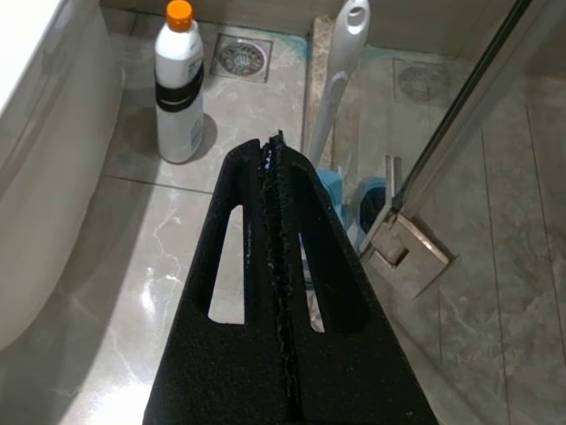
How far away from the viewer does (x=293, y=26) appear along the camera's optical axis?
0.938m

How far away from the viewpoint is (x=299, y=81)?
0.916 meters

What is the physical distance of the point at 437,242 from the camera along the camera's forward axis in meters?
0.442

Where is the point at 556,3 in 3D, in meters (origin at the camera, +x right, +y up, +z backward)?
(0.132, 0.103, -0.286)

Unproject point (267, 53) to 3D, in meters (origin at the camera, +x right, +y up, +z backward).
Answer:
(-0.030, 0.270, -0.930)

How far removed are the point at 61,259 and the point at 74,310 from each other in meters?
0.068

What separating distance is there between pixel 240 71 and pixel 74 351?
0.504 meters

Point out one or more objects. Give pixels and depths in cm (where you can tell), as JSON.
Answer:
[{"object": "toilet brush", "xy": [342, 61], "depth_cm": 44.6}, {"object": "glass shower door", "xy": [486, 82]}, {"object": "orange cap", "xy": [180, 16], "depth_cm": 61.5}]

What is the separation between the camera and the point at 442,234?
1.441 ft

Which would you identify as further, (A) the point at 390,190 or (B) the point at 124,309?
(B) the point at 124,309

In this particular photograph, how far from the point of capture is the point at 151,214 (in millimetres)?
757

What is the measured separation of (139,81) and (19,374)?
1.526 feet

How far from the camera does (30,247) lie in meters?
0.619

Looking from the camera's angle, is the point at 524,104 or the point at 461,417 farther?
the point at 461,417

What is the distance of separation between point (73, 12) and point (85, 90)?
22.9cm

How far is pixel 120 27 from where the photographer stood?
90.5 centimetres

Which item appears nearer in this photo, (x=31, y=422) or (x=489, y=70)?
(x=489, y=70)

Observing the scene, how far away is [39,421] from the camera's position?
2.050ft
